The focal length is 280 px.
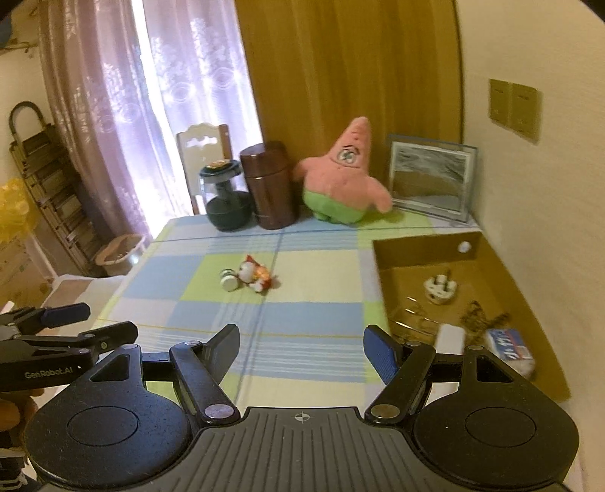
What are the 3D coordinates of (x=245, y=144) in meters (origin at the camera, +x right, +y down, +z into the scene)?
(-0.298, -0.636, 1.435)

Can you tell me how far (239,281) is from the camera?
1.797 feet

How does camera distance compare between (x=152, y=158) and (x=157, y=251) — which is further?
(x=152, y=158)

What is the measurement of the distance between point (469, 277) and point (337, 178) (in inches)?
12.88

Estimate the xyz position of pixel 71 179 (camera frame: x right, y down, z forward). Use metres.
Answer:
(-1.832, -0.654, 1.649)

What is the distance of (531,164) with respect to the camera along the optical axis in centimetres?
32.2

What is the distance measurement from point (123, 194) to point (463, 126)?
80.37 inches

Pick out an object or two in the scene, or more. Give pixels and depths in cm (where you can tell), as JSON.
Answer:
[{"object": "tangled chain", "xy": [474, 314]}, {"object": "shallow brown cardboard box", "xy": [420, 250], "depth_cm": 47.1}, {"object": "blue-and-white packet", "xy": [511, 348], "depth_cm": 27.1}, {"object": "white three-pin plug", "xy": [441, 290], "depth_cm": 41.0}]

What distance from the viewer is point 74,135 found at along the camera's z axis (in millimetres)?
1448

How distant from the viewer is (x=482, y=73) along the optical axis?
0.40 m

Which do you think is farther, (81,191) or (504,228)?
(81,191)

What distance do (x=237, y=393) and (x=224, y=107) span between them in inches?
57.49

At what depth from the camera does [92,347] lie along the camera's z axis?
0.14 meters

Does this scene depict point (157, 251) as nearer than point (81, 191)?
Yes

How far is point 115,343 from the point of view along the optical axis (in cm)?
17.3

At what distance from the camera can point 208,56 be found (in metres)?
1.15

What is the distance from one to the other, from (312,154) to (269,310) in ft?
1.31

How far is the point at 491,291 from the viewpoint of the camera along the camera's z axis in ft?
1.33
